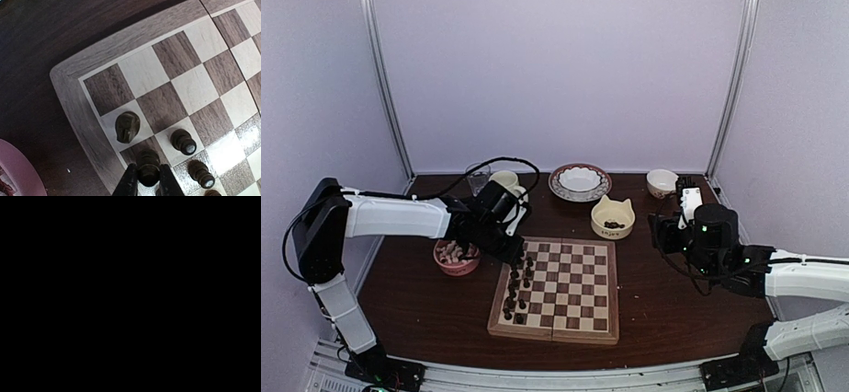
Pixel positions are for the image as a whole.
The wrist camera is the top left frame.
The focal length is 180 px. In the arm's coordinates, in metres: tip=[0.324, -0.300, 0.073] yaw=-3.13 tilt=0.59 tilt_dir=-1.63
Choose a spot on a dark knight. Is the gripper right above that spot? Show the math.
Dark knight: pixel (127, 127)
Going straight down, the gripper lands at: (149, 171)
Gap right in the picture ≈ -0.013 m
Gap up in the picture ≈ 0.026 m
Picture right, in the arm's axes = (cos(yaw), sin(yaw)) = (cos(-3.13), sin(-3.13)) = (-1.000, -0.012)
Picture up, in the arm's axes = (-sin(yaw), cos(yaw)) = (0.012, -1.000)
Move = gap right × picture right + gap up × picture up = -0.013 × (-1.000, -0.012) + 0.026 × (0.012, -1.000) = (0.013, -0.026) m
Goal = tip + move = (0.324, -0.300) + (0.013, -0.026) = (0.337, -0.326) m
Distance to move = √(0.013² + (-0.026)²) = 0.029 m
Lined up (within 0.02 m)? 0.029 ≥ 0.02, so no
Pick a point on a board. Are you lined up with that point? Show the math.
Board: pixel (185, 67)
Going straight down, the gripper lands at: (149, 171)
Gap right in the picture ≈ 0.030 m
Gap up in the picture ≈ 0.068 m
Picture right, in the arm's axes = (cos(yaw), sin(yaw)) = (cos(-3.13), sin(-3.13)) = (-1.000, -0.012)
Picture up, in the arm's axes = (-sin(yaw), cos(yaw)) = (0.012, -1.000)
Move = gap right × picture right + gap up × picture up = 0.030 × (-1.000, -0.012) + 0.068 × (0.012, -1.000) = (-0.029, -0.068) m
Goal = tip + move = (0.324, -0.300) + (-0.029, -0.068) = (0.295, -0.368) m
Distance to move = √((-0.029)² + (-0.068)²) = 0.074 m
Lined up (within 0.02 m)? 0.074 ≥ 0.02, so no
